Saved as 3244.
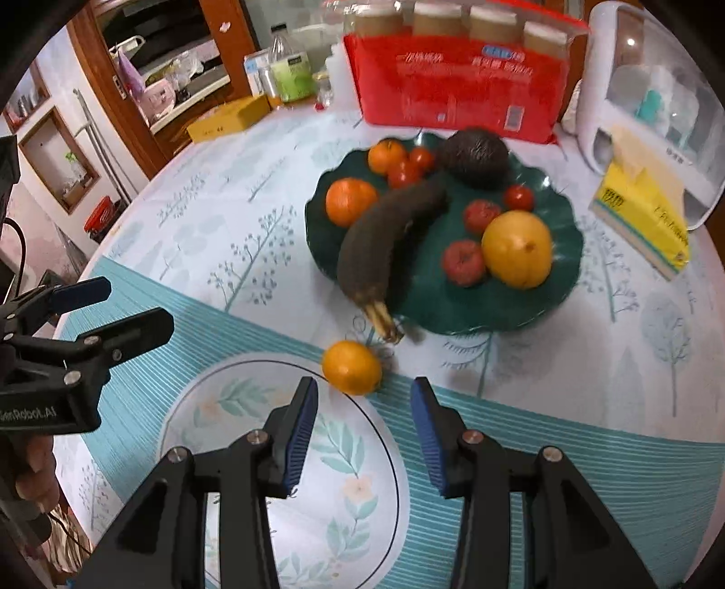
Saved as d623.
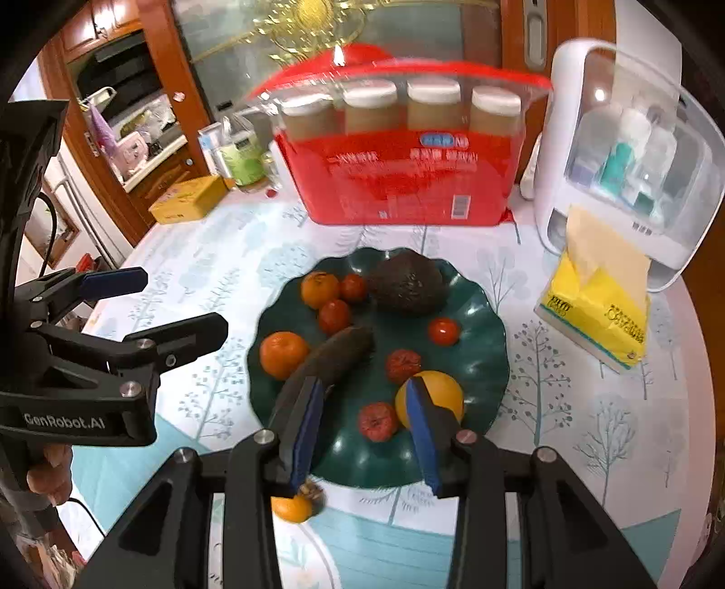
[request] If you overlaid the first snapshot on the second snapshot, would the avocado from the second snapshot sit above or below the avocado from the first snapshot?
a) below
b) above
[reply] a)
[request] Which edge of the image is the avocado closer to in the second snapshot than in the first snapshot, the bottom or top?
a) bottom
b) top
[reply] a)
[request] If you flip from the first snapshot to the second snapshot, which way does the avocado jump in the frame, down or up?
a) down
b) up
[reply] a)
